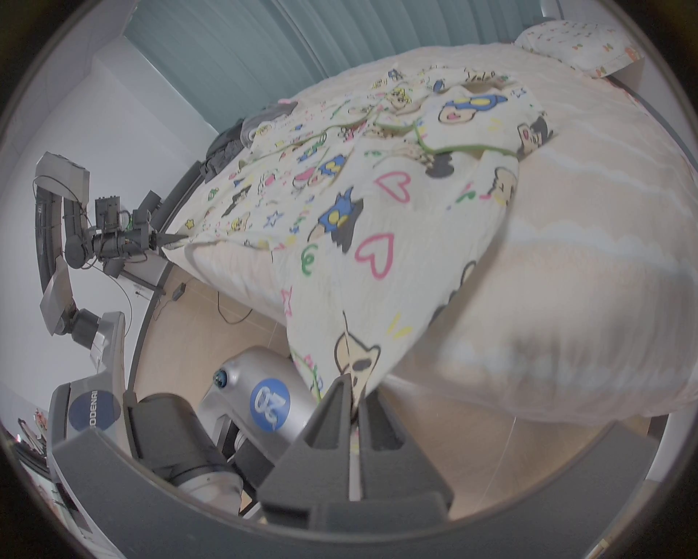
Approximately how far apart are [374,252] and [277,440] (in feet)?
1.12

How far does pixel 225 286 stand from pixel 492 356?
0.32 metres

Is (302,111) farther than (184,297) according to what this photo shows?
No

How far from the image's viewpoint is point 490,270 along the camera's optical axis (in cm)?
8.2

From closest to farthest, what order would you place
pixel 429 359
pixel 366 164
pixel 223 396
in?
pixel 429 359
pixel 366 164
pixel 223 396

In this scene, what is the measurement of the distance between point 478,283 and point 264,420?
0.37 m

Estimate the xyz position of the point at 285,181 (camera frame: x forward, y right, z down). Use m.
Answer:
(0.209, -0.077, -0.121)

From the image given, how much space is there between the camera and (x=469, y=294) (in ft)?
0.28

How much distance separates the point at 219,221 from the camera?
269 millimetres

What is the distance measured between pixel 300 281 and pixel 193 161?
2.81 meters

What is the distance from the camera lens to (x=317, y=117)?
306 millimetres

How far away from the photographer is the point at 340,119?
0.732 feet

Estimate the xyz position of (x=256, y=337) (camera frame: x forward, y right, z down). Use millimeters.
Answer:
(737, -391, 246)

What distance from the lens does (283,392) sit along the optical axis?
289 mm

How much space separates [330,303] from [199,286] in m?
1.58

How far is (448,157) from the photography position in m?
0.10

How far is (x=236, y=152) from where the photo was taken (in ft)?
2.07

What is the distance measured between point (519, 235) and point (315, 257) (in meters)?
0.12

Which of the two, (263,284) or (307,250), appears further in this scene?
(263,284)

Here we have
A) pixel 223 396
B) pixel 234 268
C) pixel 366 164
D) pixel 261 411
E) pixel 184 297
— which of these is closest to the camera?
pixel 366 164

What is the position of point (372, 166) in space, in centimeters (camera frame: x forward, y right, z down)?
(12.6, 1.8, -8.4)

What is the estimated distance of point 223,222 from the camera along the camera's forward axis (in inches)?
10.13

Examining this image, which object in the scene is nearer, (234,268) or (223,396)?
(234,268)
